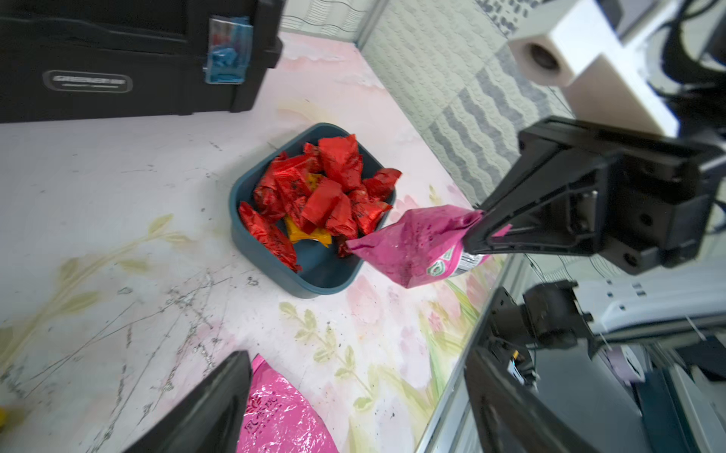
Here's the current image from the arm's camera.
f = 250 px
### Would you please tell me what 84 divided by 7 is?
It is 12.

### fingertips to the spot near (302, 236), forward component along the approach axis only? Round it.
About 9 inches.

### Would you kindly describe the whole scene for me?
A robot gripper holds a shiny pink packet beside a dark bluish container of red and yellow wrapped items on a pale, floral-patterned surface. Another pink packet lies near the bottom of the view, and a black case with a blue latch stands at the top left. Other robotic equipment is blurred on the right.

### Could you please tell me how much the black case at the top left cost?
I'm sorry, but the photo can't tell me what the case cost.

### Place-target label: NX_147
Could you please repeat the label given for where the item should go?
NX_147

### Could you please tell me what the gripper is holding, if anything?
The black gripper on the right is holding a shiny pink wrapped packet.

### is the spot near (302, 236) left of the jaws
Yes

